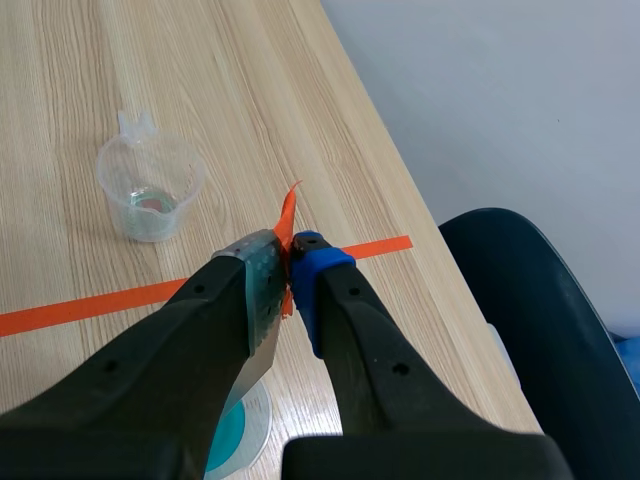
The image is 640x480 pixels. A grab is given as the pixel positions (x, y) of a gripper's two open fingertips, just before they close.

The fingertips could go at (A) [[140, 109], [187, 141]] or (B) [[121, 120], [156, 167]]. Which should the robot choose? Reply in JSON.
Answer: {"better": "B", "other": "misses"}

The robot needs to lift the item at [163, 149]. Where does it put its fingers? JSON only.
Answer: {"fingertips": [[167, 187], [218, 209]]}

